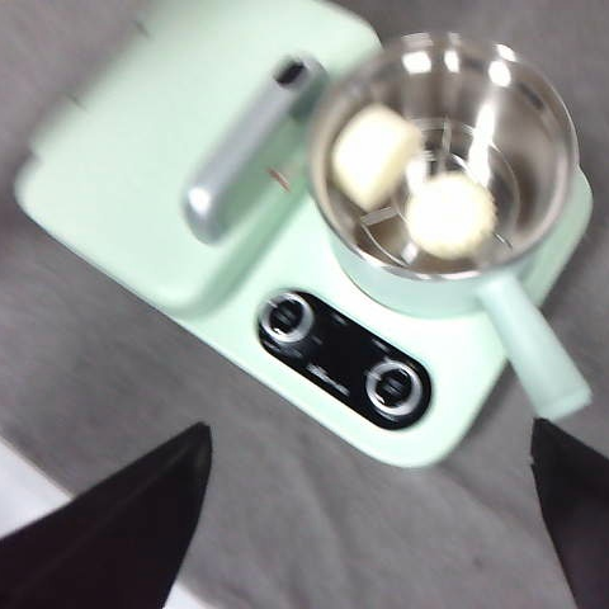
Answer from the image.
Question: Alignment to the steamer, two components please: lateral and vertical. Answer in meters. No need to be exact. Answer in a sentence.
Answer: Before approaching the steamer, the arm must first move 0.05m to the right and 0.02m up.

Question: Is the pleated dome positioned to the left or right of the gripper in this frame? Answer in a sentence.
Answer: In the photo, the pleated dome is found to the right of the gripper.

Question: In the end effector frame, what up/down move lines me up with the smooth cream block? Answer in meters. No need to be exact. Answer in a sentence.
Answer: To line the gripper up with the smooth cream block in its own frame, it must move 0.03m up.

Question: What is the depth gap between the gripper fingertips and the steamer, along the approach direction only? Answer in meters. No need to be exact. Answer in a sentence.
Answer: Along where the gripper points, the separation between its tips and the steamer is 0.29m.

